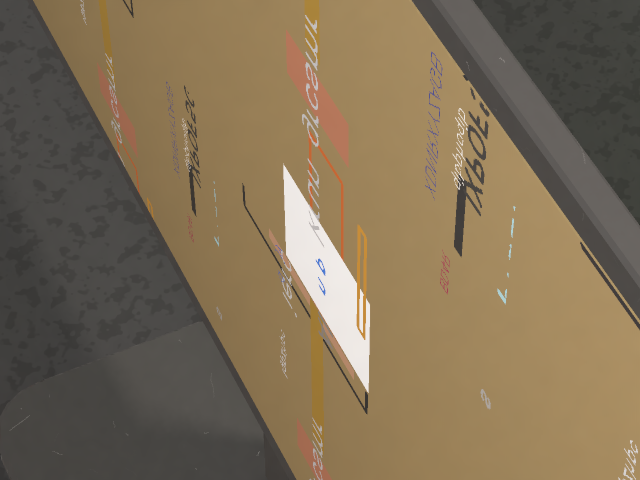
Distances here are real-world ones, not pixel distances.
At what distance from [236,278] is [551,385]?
0.852 ft

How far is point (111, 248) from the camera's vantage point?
909 mm

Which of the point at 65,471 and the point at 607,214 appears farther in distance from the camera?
the point at 65,471

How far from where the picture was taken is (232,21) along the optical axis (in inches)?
23.65

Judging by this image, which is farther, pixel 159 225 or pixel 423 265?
pixel 159 225

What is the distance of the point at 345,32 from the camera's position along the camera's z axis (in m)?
0.509

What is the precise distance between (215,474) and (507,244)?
15.25 inches

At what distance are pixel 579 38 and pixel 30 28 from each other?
260 millimetres

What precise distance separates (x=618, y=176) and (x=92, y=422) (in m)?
0.263

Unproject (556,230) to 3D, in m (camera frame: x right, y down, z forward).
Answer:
(0.048, -0.002, 0.427)

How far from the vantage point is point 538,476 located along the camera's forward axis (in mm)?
490

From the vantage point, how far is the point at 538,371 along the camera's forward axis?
46.5 centimetres

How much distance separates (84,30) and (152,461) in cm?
17.1

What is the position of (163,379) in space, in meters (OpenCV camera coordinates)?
(-0.064, 0.057, 0.852)

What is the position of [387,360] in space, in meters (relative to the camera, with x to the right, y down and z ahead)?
(0.018, 0.033, 0.573)

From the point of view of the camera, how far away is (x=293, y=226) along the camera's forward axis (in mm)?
616

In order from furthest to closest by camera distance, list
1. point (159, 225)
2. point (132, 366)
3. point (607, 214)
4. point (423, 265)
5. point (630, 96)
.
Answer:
point (630, 96) > point (132, 366) > point (159, 225) > point (423, 265) > point (607, 214)

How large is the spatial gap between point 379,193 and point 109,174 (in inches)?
16.63

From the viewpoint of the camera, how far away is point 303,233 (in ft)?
1.996

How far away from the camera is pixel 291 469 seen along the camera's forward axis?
73.0 cm

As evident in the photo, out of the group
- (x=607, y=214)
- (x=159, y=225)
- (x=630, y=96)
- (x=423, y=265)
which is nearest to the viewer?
(x=607, y=214)

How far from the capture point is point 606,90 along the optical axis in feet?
3.169
